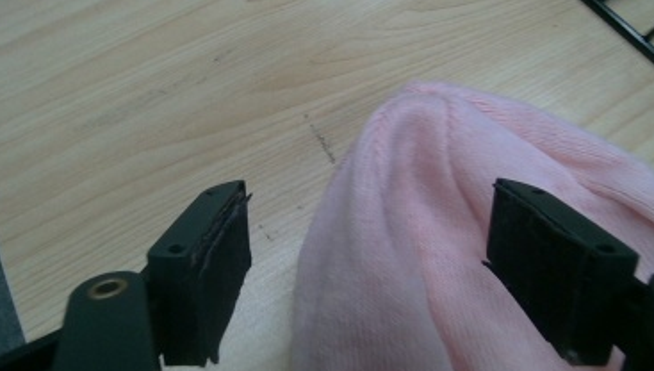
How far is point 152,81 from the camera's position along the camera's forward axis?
0.199 metres

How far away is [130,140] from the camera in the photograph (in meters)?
0.188

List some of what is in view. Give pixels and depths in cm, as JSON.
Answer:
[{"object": "pink hat", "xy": [448, 264], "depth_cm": 15.9}]

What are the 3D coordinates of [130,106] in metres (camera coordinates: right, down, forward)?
(-0.099, -0.040, 0.194)

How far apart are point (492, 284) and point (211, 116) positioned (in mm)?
149

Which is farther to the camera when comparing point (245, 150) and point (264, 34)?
point (264, 34)

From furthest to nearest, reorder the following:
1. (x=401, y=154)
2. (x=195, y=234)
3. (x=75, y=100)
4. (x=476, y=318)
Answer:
1. (x=75, y=100)
2. (x=401, y=154)
3. (x=476, y=318)
4. (x=195, y=234)

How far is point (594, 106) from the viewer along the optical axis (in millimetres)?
186

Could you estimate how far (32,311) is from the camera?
0.162 m

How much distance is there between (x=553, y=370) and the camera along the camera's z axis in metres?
0.142

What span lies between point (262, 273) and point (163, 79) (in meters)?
0.114

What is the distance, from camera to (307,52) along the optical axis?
20.1 cm

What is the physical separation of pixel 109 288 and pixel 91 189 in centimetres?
13.5

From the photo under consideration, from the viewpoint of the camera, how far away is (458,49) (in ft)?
0.653

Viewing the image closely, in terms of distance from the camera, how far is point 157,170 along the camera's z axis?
182mm

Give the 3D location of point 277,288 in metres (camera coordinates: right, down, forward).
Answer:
(-0.021, 0.043, 0.163)

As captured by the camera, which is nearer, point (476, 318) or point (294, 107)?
point (476, 318)

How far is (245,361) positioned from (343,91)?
129 millimetres
